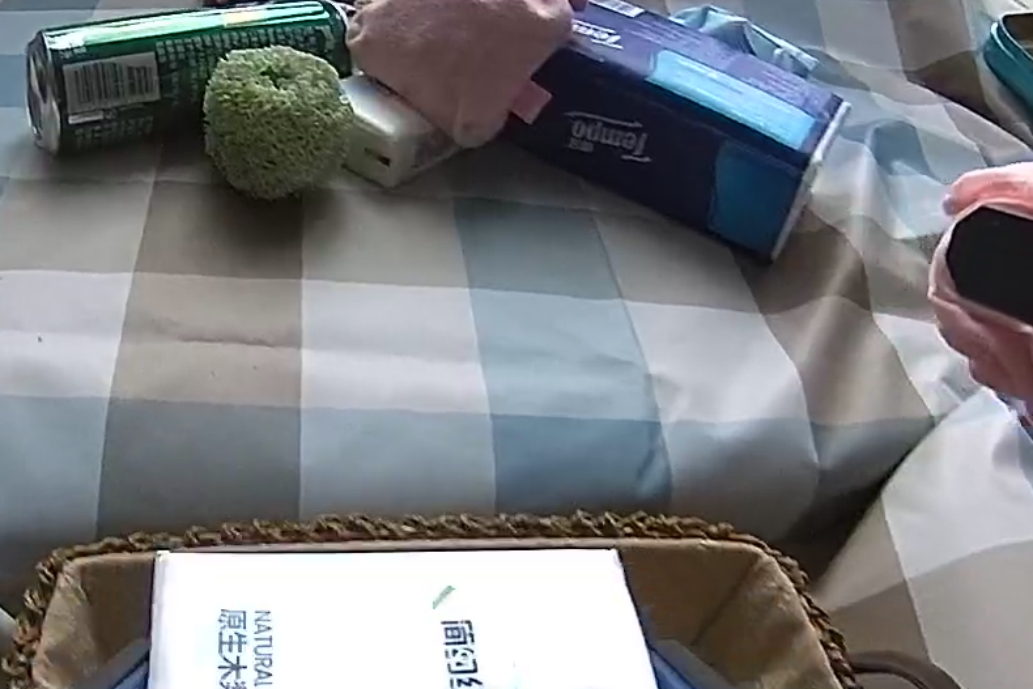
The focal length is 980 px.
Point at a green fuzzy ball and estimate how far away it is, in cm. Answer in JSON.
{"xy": [276, 113], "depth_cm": 34.8}
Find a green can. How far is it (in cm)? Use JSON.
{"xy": [131, 77], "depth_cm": 37.1}
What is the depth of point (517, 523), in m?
0.288
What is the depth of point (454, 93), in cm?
37.9
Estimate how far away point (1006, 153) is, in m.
0.545
